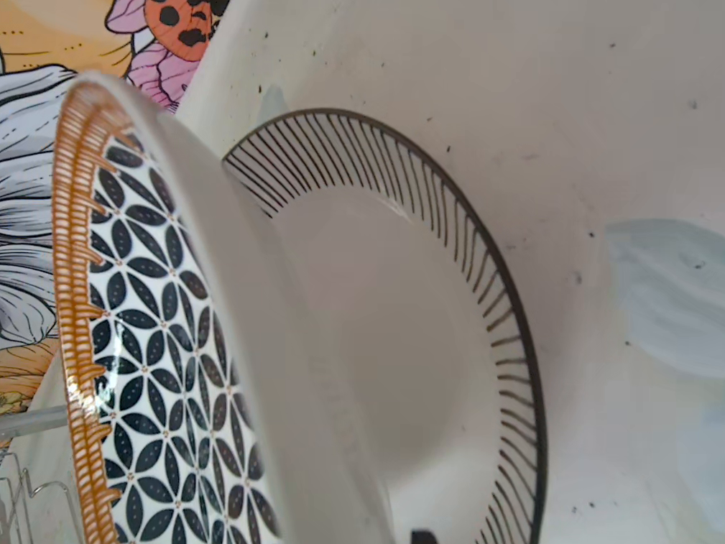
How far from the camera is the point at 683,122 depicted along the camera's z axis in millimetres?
130

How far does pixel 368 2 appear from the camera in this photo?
0.21 m

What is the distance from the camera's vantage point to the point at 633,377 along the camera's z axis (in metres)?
0.14

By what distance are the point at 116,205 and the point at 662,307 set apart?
17.1 cm

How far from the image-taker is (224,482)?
0.17m

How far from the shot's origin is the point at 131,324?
19.2cm

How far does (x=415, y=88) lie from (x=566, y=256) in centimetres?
8.8

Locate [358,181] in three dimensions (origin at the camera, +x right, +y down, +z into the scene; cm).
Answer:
(-0.1, -3.2, 18.6)

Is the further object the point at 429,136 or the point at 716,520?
the point at 429,136

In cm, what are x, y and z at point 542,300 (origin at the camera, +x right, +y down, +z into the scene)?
(6.0, 0.9, 15.7)

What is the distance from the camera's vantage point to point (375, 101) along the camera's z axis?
0.21m

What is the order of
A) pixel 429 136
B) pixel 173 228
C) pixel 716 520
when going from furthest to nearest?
1. pixel 429 136
2. pixel 173 228
3. pixel 716 520

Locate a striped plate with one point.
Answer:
(383, 312)

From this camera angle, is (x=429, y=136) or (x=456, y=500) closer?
(x=456, y=500)

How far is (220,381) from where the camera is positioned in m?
0.16

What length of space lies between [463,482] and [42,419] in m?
0.36

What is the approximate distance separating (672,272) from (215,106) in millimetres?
257

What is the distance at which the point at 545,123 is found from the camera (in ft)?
0.51
